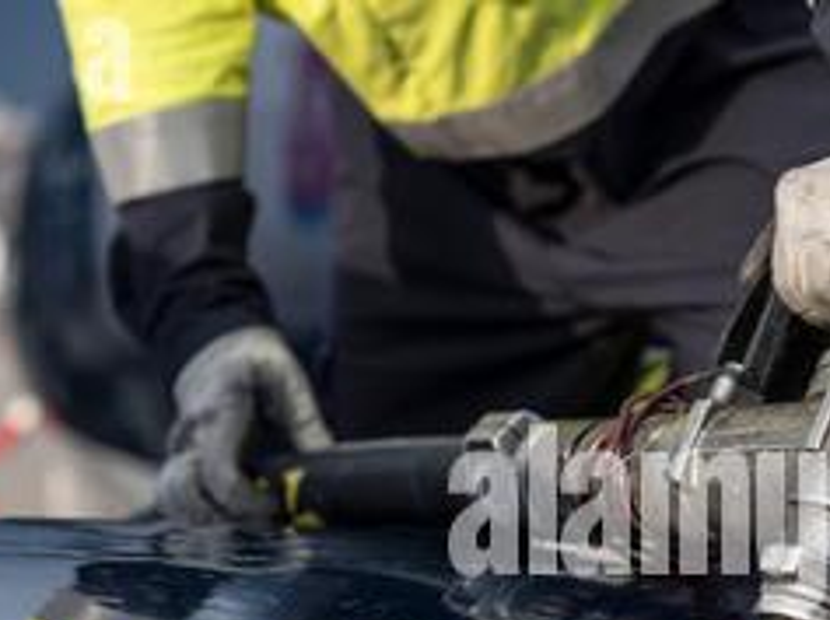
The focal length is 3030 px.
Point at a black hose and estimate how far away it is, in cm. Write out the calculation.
Location: (369, 481)
Edge pixels: (271, 485), (464, 495)
Size in pixels = sqrt((464 - 271)**2 + (495 - 485)**2) = 193 px
Real size ~ 12.2 cm
Depth = focal length * real size / size in pixels = 3030 * 12.2 / 193 = 191.5 cm
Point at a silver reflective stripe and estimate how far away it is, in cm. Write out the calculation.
Location: (173, 148)
Edge pixels: (103, 169), (243, 131)
Size in pixels = sqrt((243 - 103)**2 + (169 - 131)**2) = 145 px
Real size ~ 10.4 cm
Depth = focal length * real size / size in pixels = 3030 * 10.4 / 145 = 217.3 cm
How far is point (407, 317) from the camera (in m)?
2.47
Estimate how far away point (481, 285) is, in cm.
241.9
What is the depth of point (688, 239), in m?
2.25
